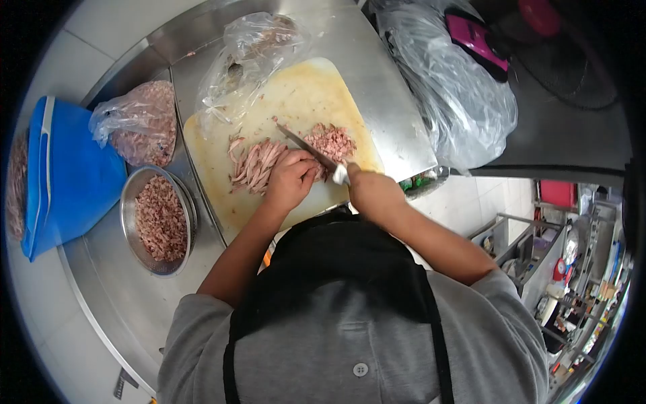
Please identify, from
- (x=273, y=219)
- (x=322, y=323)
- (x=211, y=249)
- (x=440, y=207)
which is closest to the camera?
(x=322, y=323)

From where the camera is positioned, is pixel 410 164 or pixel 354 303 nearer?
pixel 354 303

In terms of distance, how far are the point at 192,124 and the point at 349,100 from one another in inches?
14.40

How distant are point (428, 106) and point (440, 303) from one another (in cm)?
47.3

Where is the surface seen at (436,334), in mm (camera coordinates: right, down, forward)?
(105, 115, 145)

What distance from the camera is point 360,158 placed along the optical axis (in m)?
0.44

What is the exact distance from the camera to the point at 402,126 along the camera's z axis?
471 millimetres

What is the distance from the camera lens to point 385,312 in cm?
19.2

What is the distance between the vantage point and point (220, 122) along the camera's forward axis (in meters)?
0.38

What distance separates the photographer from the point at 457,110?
404 millimetres

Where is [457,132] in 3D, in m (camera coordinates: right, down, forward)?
(0.360, -0.208, 0.443)

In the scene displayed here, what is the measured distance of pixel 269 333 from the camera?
0.17 m

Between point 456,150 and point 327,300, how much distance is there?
53.5 cm

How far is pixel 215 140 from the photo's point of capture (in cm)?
39.4

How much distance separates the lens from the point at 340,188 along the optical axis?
458 mm

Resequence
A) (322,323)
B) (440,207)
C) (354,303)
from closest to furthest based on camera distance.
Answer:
(322,323) < (354,303) < (440,207)

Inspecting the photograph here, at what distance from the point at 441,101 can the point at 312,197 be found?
1.359 feet

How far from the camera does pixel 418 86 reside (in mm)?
432

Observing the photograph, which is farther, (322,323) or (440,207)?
(440,207)

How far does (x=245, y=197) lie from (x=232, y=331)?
29.8 centimetres

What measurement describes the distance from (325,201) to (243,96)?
0.30 metres

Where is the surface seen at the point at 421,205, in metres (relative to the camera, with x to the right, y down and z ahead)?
(0.698, -0.034, 1.357)

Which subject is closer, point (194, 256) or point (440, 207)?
point (194, 256)
